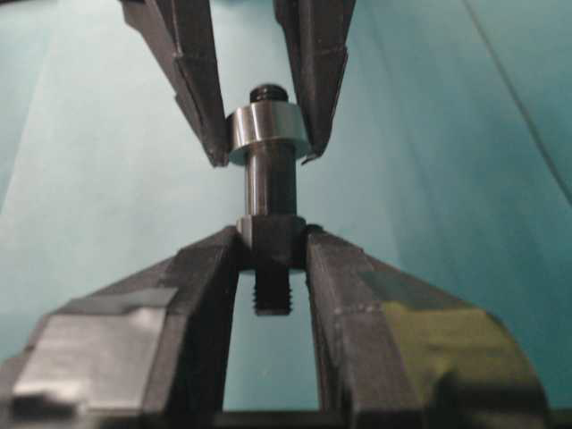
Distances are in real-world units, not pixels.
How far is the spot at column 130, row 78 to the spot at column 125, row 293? About 356 millimeters.
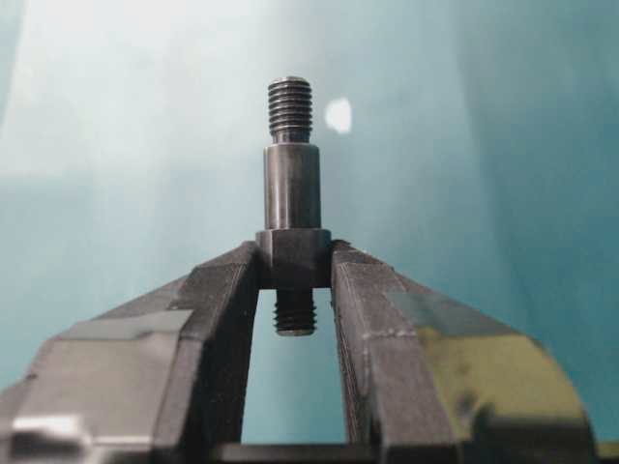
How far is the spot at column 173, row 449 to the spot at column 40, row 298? About 218 millimeters.
